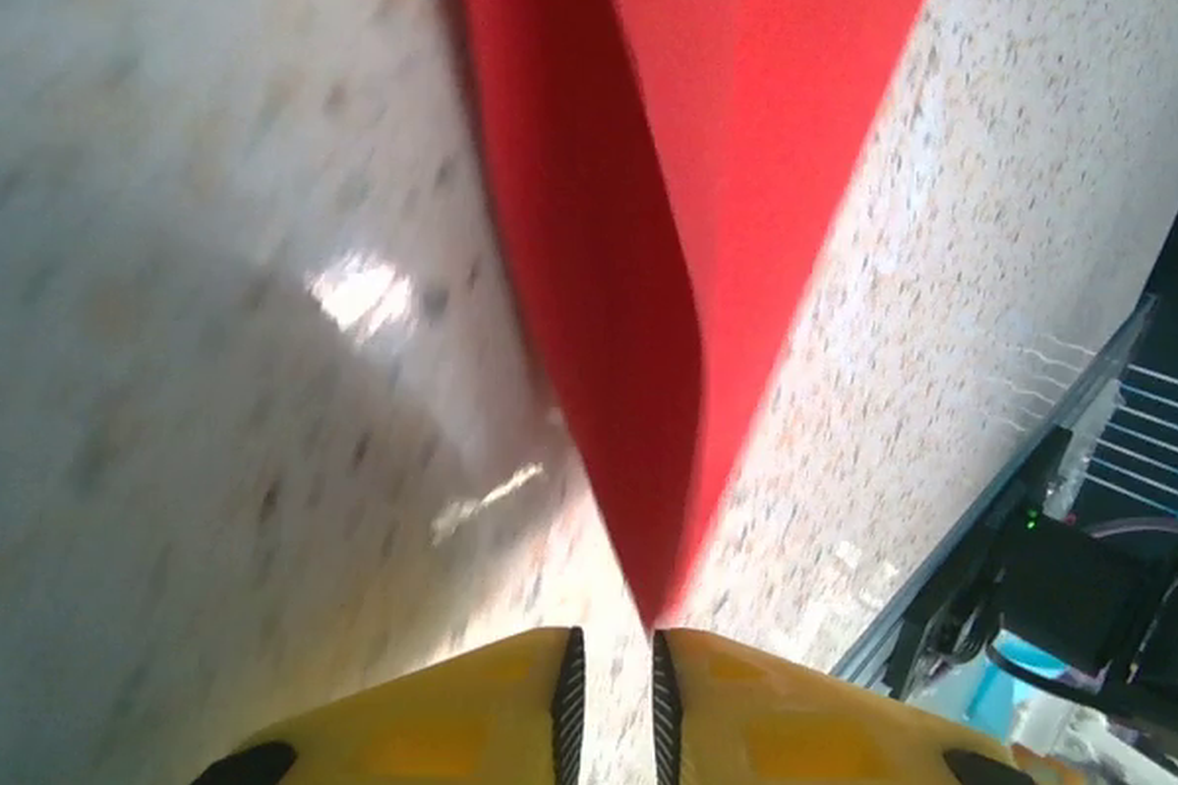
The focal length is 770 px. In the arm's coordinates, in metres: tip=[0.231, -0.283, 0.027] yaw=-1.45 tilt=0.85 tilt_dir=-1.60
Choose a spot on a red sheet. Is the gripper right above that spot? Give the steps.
Red sheet: pixel (683, 67)
Going straight down, the gripper lands at: (517, 586)
Gap right in the picture: about 0.018 m
Gap up in the picture: about 0.065 m
Picture right, in the arm's axes = (cos(yaw), sin(yaw)) = (cos(-1.45), sin(-1.45)) = (0.121, -0.993)
Picture up, in the arm's axes = (-sin(yaw), cos(yaw)) = (0.993, 0.121)
Move = gap right * picture right + gap up * picture up = 0.018 * (0.121, -0.993) + 0.065 * (0.993, 0.121) = (0.067, -0.010) m
Target = tip + move = (0.231, -0.283) + (0.067, -0.010) = (0.298, -0.293) m
Distance to move = sqrt(0.067^2 + (-0.010)^2) = 0.068 m
Lined up (within 0.02 m)? 0.068 >= 0.02, so no
